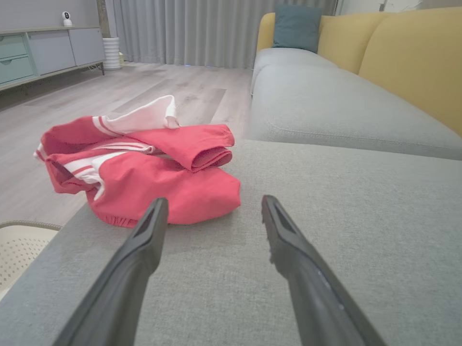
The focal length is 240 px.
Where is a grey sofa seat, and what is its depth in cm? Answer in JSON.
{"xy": [319, 106], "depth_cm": 67.7}
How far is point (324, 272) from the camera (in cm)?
6.7
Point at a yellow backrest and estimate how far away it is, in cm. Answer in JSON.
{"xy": [443, 54], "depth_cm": 75.1}
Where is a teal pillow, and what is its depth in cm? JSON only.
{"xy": [298, 18], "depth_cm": 227.9}
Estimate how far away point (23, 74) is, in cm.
173.0
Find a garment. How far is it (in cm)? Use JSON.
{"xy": [131, 159], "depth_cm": 23.8}
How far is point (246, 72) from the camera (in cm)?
309.4
